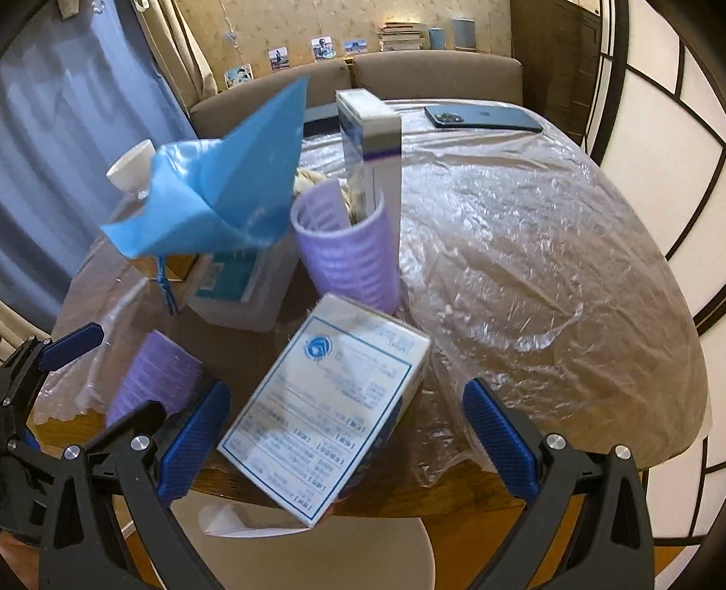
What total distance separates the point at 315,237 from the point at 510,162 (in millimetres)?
240

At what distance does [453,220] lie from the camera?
199 millimetres

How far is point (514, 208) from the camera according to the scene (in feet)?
0.65

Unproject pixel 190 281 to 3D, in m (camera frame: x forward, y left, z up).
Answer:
(0.207, 0.143, 0.013)

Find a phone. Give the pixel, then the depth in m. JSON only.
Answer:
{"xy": [483, 119], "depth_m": 0.281}

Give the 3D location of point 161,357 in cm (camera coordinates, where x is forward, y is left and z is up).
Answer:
(14.8, 13.0, -3.9)

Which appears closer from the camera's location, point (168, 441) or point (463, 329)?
point (168, 441)

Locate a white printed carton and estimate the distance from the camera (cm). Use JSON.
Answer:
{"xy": [335, 410], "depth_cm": 10.0}

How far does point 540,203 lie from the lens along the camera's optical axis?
20.0 cm

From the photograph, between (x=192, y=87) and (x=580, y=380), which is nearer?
(x=580, y=380)

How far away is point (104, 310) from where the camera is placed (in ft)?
0.70

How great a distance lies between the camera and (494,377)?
0.14m

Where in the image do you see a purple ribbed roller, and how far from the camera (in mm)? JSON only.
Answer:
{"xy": [151, 377], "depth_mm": 141}

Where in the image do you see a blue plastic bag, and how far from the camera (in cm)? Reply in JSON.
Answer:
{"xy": [220, 188], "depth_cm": 7.6}

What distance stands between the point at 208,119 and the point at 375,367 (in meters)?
1.74

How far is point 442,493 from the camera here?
0.11 metres

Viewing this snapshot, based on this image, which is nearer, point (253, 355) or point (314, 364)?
point (314, 364)

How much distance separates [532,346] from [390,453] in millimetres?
98

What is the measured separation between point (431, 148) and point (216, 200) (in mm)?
246

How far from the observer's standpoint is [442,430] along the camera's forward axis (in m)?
0.12

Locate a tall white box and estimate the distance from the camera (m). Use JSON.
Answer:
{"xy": [372, 147], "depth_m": 0.099}

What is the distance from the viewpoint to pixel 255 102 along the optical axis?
1179 mm

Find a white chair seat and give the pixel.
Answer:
[317,557]
